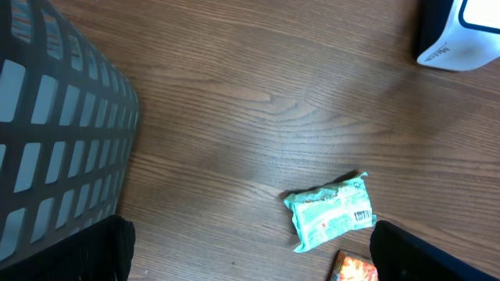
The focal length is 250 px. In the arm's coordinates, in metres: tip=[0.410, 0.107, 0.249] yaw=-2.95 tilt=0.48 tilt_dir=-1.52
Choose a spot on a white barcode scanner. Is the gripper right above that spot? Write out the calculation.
White barcode scanner: pixel (458, 36)
Going straight down, the gripper lands at: (236, 169)
Error right in the picture ~ 0.264 m
Error up in the picture ~ 0.169 m
Picture right, in the arm's axes = (cos(yaw), sin(yaw)) = (cos(-2.95), sin(-2.95)) = (-0.982, -0.190)
Picture up, in the arm's axes = (-sin(yaw), cos(yaw)) = (0.190, -0.982)
Move = error right * picture right + error up * picture up = 0.264 * (-0.982, -0.190) + 0.169 * (0.190, -0.982) = (-0.227, -0.216) m
Target = tip + move = (0.410, 0.107) + (-0.227, -0.216) = (0.183, -0.109) m
Length of the move = sqrt((-0.227)**2 + (-0.216)**2) = 0.313 m
Lined up (within 0.02 m)? 0.313 >= 0.02, so no
